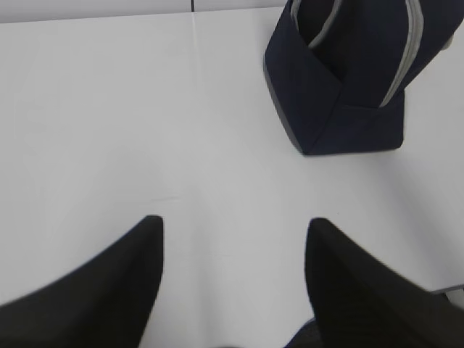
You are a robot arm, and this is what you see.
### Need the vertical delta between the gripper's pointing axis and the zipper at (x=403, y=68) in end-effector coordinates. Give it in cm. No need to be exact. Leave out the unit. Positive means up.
+3

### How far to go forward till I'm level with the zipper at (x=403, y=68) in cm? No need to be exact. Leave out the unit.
28

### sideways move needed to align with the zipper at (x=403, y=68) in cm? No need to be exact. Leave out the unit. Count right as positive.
+17

